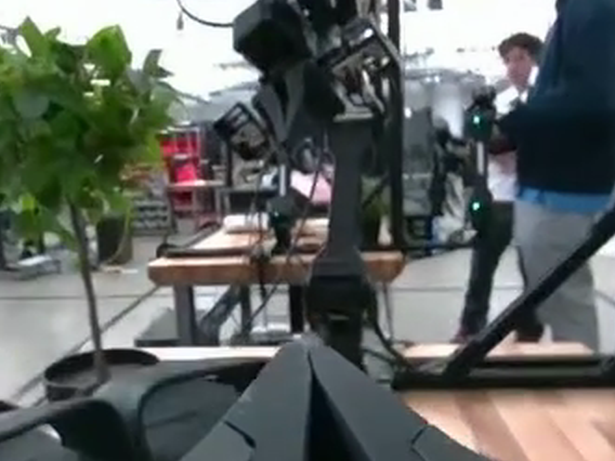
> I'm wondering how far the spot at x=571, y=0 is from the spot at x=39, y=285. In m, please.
about 4.96 metres
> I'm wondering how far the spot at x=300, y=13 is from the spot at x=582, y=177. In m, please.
about 1.60 metres
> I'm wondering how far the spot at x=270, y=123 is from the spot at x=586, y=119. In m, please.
about 1.47 metres
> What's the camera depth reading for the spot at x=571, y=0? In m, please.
about 1.83 metres
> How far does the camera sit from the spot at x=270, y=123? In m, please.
about 0.63 metres
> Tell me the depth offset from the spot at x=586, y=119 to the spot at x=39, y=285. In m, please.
about 3.57 metres
